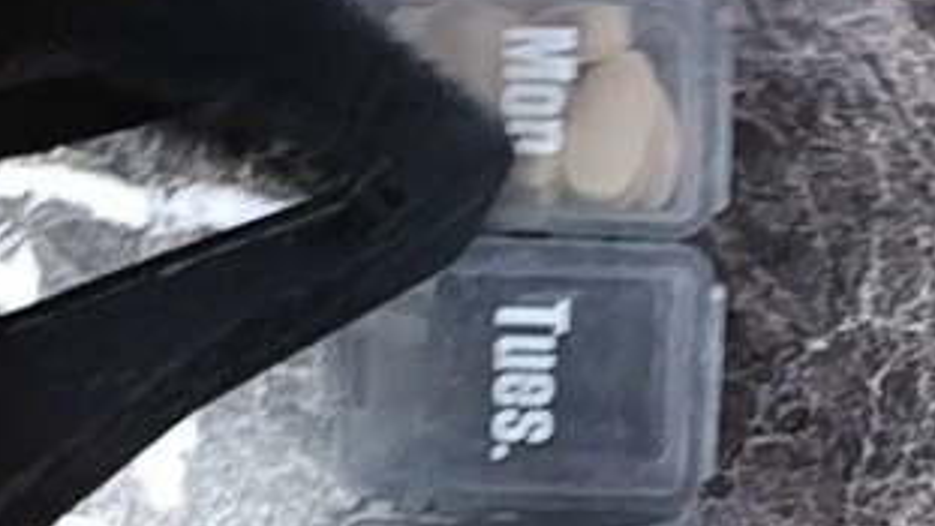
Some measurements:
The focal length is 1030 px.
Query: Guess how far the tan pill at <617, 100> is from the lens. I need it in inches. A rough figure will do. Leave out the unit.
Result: 4
